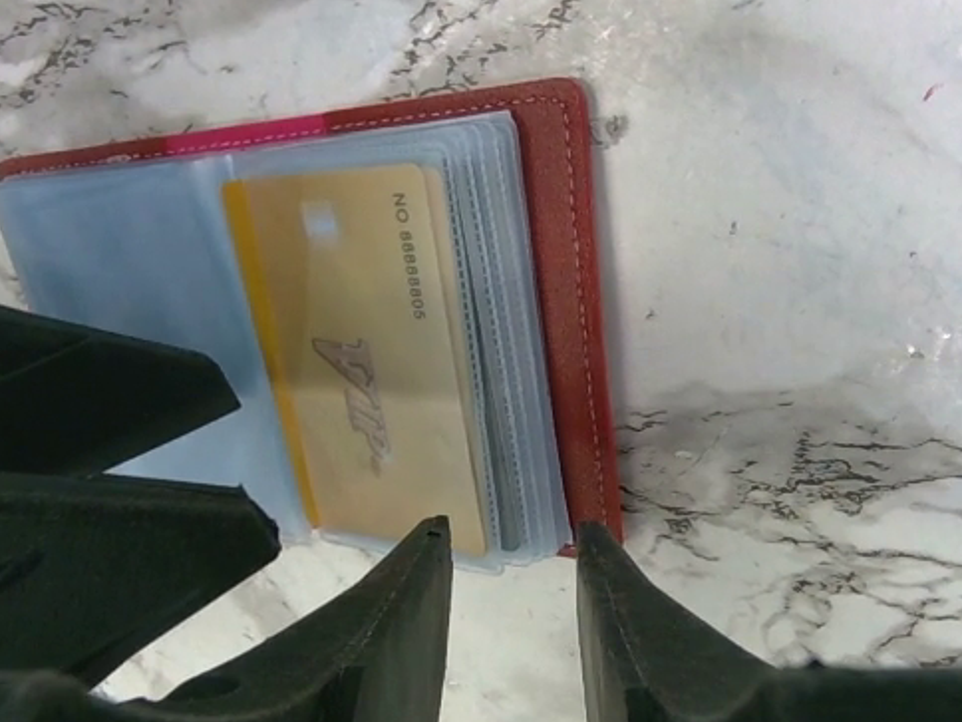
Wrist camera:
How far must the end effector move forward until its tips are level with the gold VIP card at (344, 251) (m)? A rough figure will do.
0.05 meters along the approach axis.
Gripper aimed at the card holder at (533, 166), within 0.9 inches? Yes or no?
No.
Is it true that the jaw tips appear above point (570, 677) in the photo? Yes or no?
Yes.
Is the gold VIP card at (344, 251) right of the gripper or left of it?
Easy: left.
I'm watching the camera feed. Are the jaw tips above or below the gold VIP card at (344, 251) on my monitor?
The jaw tips appear below the gold VIP card at (344, 251) in the image.
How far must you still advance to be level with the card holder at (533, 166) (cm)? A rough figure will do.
That'd be 6 centimeters.
